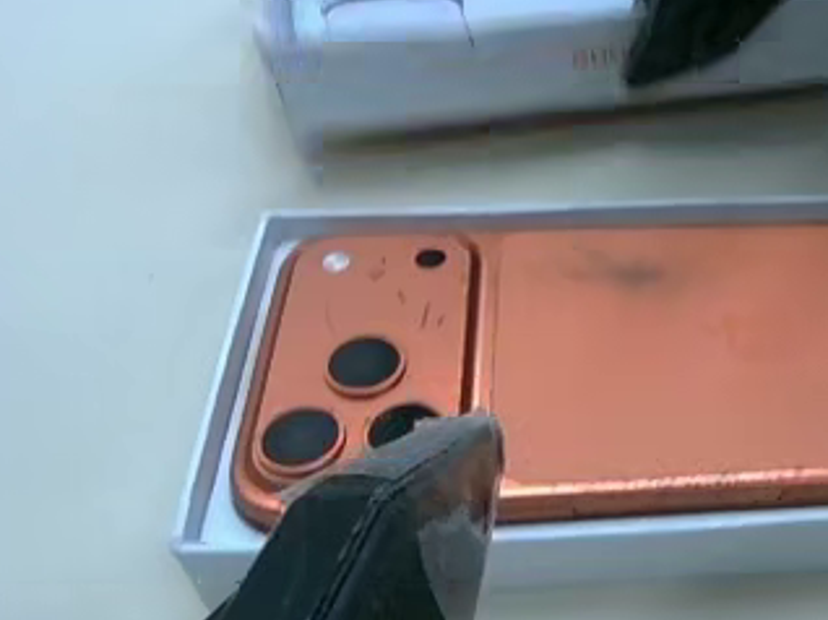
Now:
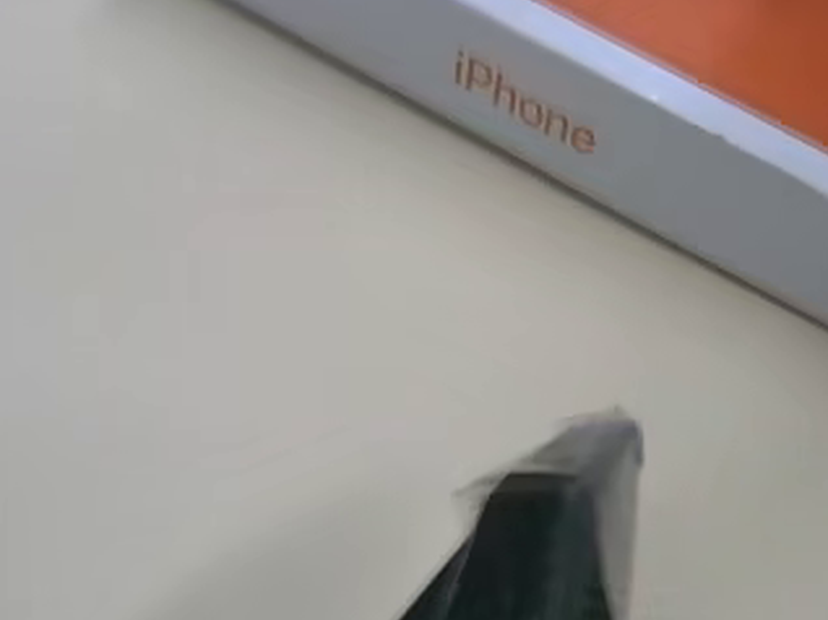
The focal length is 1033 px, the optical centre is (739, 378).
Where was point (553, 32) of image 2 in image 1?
moved
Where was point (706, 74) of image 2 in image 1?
moved
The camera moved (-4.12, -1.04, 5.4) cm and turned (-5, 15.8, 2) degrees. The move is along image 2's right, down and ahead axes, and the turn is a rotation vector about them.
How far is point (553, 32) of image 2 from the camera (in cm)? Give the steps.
Same point in image 1: it moved, so can't triangulate
Depth ≈ 16.9 cm
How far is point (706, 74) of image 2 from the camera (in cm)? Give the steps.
Same point in image 1: it moved, so can't triangulate
Depth ≈ 17.5 cm
